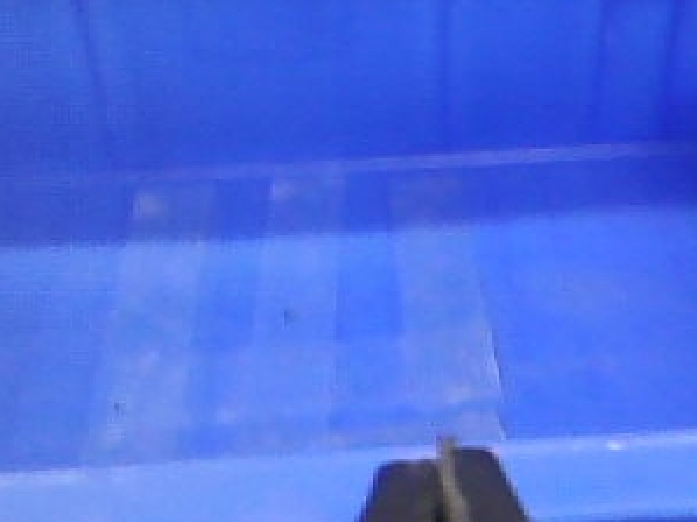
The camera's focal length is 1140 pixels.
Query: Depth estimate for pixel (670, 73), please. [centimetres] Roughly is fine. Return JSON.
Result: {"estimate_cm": 44}
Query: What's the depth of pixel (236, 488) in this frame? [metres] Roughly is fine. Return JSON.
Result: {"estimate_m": 0.15}
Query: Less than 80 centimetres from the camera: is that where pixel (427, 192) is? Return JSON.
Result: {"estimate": true}
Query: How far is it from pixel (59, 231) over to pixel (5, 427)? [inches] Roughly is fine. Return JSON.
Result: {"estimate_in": 4}
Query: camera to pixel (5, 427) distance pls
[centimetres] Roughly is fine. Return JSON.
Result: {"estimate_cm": 37}
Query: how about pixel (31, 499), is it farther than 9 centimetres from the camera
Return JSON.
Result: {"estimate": true}
